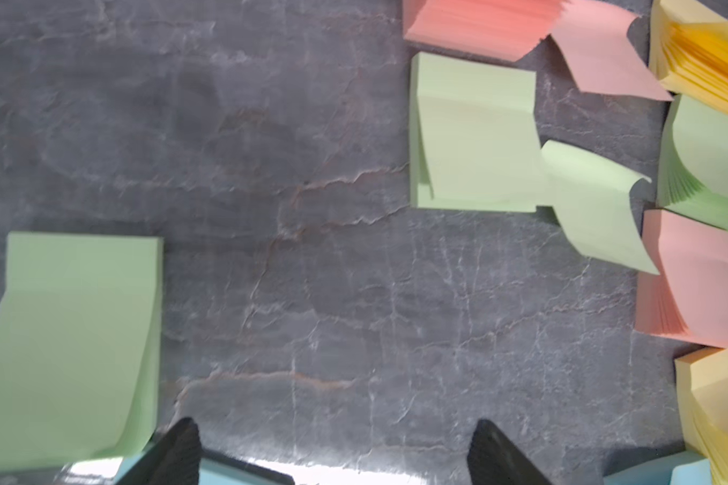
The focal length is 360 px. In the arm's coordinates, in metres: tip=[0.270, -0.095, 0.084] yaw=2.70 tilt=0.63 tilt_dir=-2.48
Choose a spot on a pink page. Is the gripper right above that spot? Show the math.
Pink page: at (591, 30)
Going straight down, the gripper lands at: (278, 366)
Error right in the picture: about 0.198 m
Error up in the picture: about 0.185 m
Picture right, in the arm's axes = (cos(yaw), sin(yaw)) = (cos(2.70), sin(2.70)) = (-0.904, 0.427)
Picture up, in the arm's axes = (-sin(yaw), cos(yaw)) = (-0.427, -0.904)
Move = error right * picture right + error up * picture up = 0.198 * (-0.904, 0.427) + 0.185 * (-0.427, -0.904) = (-0.258, -0.083) m
Goal = tip + move = (0.270, -0.095) + (-0.258, -0.083) = (0.012, -0.178) m
Length of the move = sqrt((-0.258)^2 + (-0.083)^2) = 0.271 m
Lined up (within 0.02 m)? 0.271 >= 0.02, so no
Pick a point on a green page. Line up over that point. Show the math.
Green page: at (54, 401)
Going straight down, the gripper lands at: (278, 366)
Error right in the picture: about -0.076 m
Error up in the picture: about 0.004 m
Picture right, in the arm's axes = (cos(yaw), sin(yaw)) = (cos(2.70), sin(2.70)) = (-0.904, 0.427)
Picture up, in the arm's axes = (-sin(yaw), cos(yaw)) = (-0.427, -0.904)
Move = error right * picture right + error up * picture up = -0.076 * (-0.904, 0.427) + 0.004 * (-0.427, -0.904) = (0.067, -0.036) m
Goal = tip + move = (0.270, -0.095) + (0.067, -0.036) = (0.337, -0.131) m
Length of the move = sqrt(0.067^2 + (-0.036)^2) = 0.076 m
Already lined up (within 0.02 m)? 0.076 >= 0.02, so no
